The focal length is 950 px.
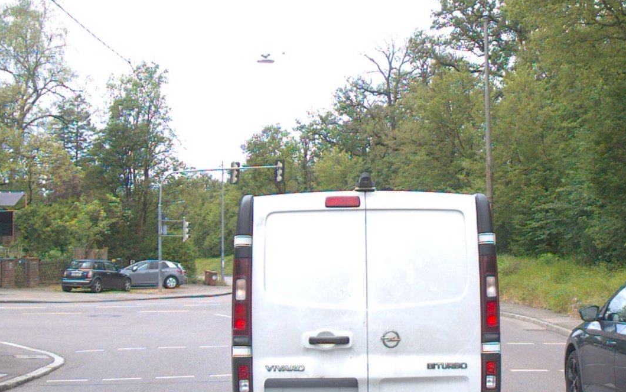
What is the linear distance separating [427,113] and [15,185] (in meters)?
26.1

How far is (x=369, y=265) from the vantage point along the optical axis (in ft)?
19.8

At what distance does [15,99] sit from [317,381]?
2286 inches

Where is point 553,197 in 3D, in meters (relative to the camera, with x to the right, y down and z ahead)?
(9.65, 0.05, 37.78)

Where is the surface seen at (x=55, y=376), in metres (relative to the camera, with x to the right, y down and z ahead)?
(-3.47, 2.33, 13.01)

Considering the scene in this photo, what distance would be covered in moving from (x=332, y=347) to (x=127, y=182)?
6027 cm

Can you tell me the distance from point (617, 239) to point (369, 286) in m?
29.4

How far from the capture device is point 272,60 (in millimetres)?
29318

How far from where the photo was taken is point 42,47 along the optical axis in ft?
203

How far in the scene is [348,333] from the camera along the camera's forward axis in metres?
5.96

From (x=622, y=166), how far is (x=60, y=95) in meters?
44.9

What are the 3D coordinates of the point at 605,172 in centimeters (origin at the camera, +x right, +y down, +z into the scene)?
(927, -72, 2978)

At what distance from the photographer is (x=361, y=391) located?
5977mm

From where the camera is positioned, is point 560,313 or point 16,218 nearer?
point 560,313

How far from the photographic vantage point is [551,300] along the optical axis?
24657 millimetres

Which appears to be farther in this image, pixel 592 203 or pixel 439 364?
pixel 592 203

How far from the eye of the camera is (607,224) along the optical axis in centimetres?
3189

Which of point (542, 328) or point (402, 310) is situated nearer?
point (402, 310)

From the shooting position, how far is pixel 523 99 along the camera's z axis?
3926cm

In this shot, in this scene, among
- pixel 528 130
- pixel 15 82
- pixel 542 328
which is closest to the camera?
pixel 542 328

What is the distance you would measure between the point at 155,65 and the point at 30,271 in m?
24.2

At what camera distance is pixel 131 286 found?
45096 millimetres

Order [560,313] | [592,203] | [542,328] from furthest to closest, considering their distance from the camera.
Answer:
[592,203]
[560,313]
[542,328]
